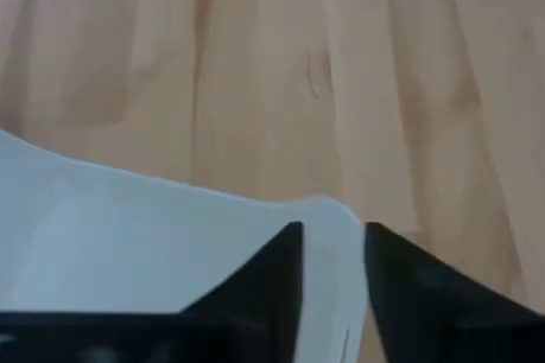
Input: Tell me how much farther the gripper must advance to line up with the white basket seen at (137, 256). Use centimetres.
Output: 9.3 centimetres.
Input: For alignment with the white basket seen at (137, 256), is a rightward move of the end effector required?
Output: No.
